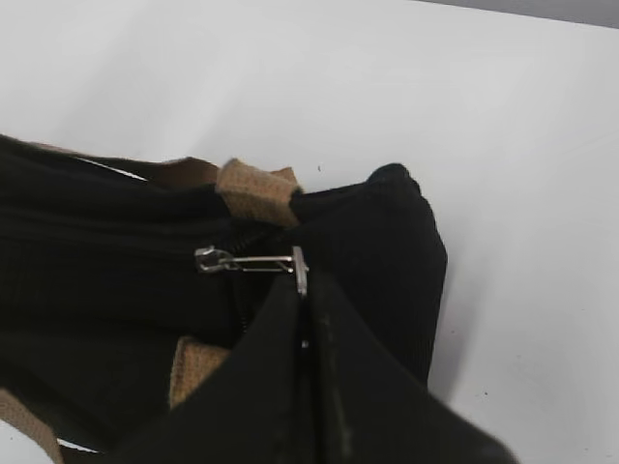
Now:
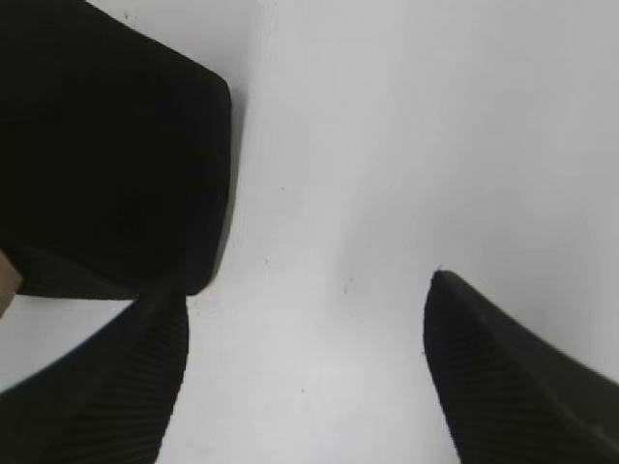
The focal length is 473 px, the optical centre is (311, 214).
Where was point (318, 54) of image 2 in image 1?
[499, 222]
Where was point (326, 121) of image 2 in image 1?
[509, 301]
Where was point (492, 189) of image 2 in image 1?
out of view
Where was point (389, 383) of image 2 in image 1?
out of view
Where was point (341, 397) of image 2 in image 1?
out of view
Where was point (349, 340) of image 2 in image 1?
out of view
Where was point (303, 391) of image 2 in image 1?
out of view
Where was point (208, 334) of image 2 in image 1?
out of view
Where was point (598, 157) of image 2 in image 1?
out of view
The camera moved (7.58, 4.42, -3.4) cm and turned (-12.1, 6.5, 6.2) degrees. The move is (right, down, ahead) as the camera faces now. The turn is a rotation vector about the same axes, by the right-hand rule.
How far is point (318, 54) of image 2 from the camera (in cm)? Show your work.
Match in image 1: (499, 222)
Lens distortion: small
Corrected for the turn = (499, 222) rotated by (12.1, -6.5, -6.2) degrees = (437, 105)
Parallax in x = 437 − 318 = 119 px
Pixels from centre = 437 − 311 = 126 px
Depth = (focal length × move right − pixels from centre × move ahead) / parallax = (473 × 7.58 − 126 × (-3.4)) / 119 = (3585.34 − (-428.4)) / 119 = 4013.74 / 119 = 33.7 cm
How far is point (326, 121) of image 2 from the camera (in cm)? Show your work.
Match in image 1: (509, 301)
Lens distortion: small
Corrected for the turn = (509, 301) rotated by (12.1, -6.5, -6.2) degrees = (449, 181)
Parallax in x = 449 − 326 = 123 px
Pixels from centre = 449 − 311 = 138 px
Depth = (focal length × move right − pixels from centre × move ahead) / parallax = (473 × 7.58 − 138 × (-3.4)) / 123 = (3585.34 − (-469.2)) / 123 = 4054.54 / 123 = 33.0 cm
